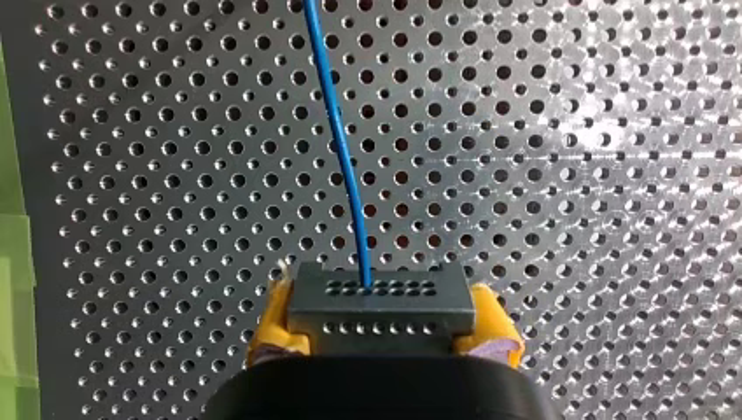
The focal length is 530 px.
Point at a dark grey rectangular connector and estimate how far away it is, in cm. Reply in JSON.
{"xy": [403, 317], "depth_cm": 11.5}
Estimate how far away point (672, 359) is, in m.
0.338
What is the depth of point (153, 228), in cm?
32.9
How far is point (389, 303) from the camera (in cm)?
11.6
